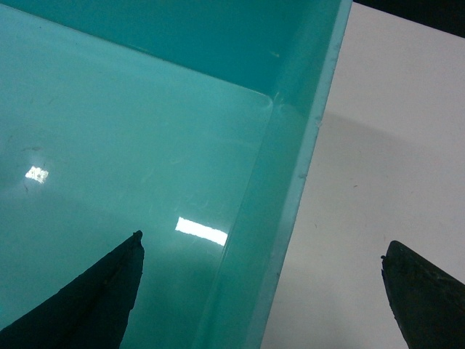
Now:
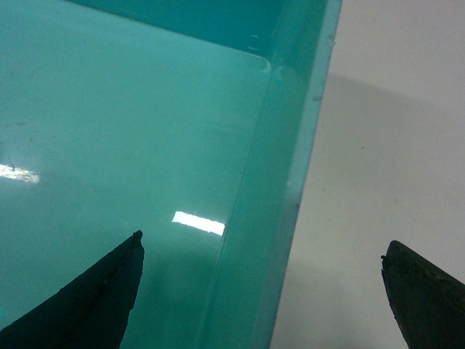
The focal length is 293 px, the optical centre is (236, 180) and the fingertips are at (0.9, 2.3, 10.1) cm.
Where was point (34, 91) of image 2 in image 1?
[49, 117]
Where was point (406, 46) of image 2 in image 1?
[403, 89]
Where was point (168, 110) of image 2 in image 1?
[175, 140]
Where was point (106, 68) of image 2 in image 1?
[118, 99]
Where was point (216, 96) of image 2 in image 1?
[221, 129]
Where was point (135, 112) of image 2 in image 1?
[143, 141]
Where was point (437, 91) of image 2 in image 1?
[429, 134]
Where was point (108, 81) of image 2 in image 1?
[119, 111]
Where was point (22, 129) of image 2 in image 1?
[37, 154]
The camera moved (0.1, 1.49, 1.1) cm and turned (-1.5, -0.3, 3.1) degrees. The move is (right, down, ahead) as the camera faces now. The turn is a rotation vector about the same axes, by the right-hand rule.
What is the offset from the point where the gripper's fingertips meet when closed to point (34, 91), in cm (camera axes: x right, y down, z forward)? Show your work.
Match in image 1: (49, 117)
Lens distortion: small
Without the rotation = (49, 117) rotated by (1.5, 0.3, -3.1) degrees = (47, 119)
Shift in y = 119 − 91 = 28 px
Pixels from centre = 119 − 180 = -61 px
Depth = (focal length × move down − pixels from centre × move ahead) / shift = (293 × 1.49 − (-61) × 1.1) / 28 = (436.57 − (-67.1)) / 28 = 503.67 / 28 = 18.0 cm
Right of the camera ≈ -12.5 cm
Down from the camera ≈ -5.6 cm
Offset = (right, down, depth) − fingertips = (-12.5, -5.6, 18.0) − (0.9, 2.3, 10.1) = (-13.4, -7.9, 7.9) cm
Would the fingertips close on that exact spot? no
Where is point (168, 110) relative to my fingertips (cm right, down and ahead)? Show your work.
Match in image 1: (175, 140)
Lens distortion: small
Without the rotation = (175, 140) rotated by (1.5, 0.3, -3.1) degrees = (174, 136)
Shift in y = 136 − 110 = 26 px
Pixels from centre = 136 − 180 = -44 px
Depth = (focal length × move down − pixels from centre × move ahead) / shift = (293 × 1.49 − (-44) × 1.1) / 26 = (436.57 − (-48.4)) / 26 = 484.97 / 26 = 18.7 cm
Right of the camera = (x − centre x) × depth / focal length = (168 − 236) × 18.7 / 293 = -4.3 cm
Down from the camera = (y − centre y) × depth / focal length = (110 − 180) × 18.7 / 293 = -4.5 cm
Offset = (right, down, depth) − fingertips = (-4.3, -4.5, 18.7) − (0.9, 2.3, 10.1) = (-5.2, -6.8, 8.6) cm
Would the fingertips close on that exact spot? no
